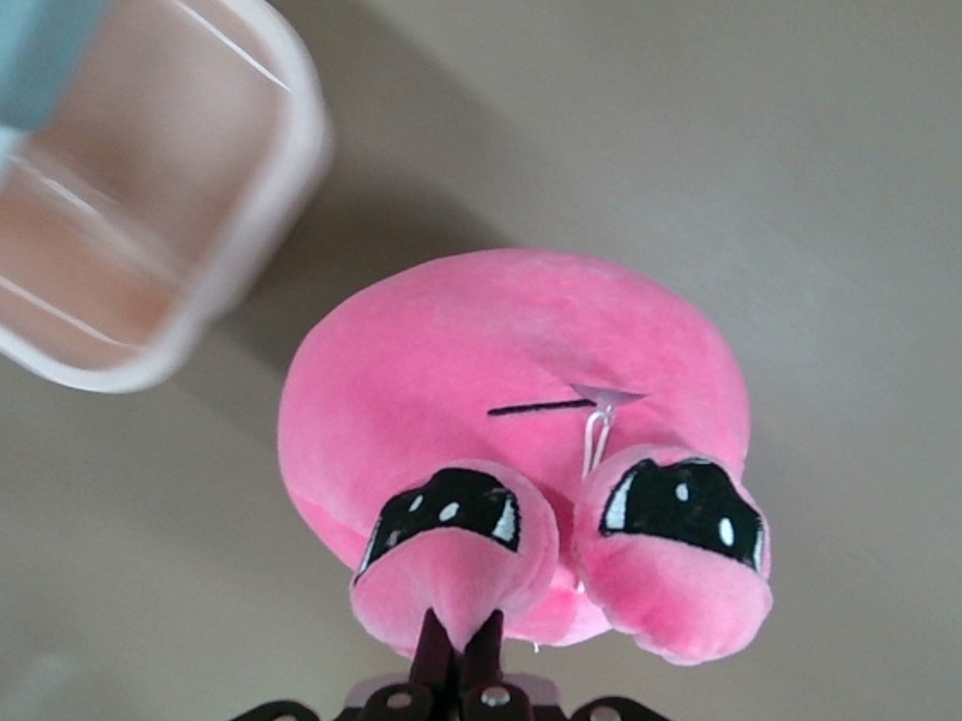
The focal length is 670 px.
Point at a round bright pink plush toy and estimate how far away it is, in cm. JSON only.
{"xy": [512, 425], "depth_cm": 21.4}
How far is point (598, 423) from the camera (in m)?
0.212
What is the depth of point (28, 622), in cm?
58.2
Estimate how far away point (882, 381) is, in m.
0.502
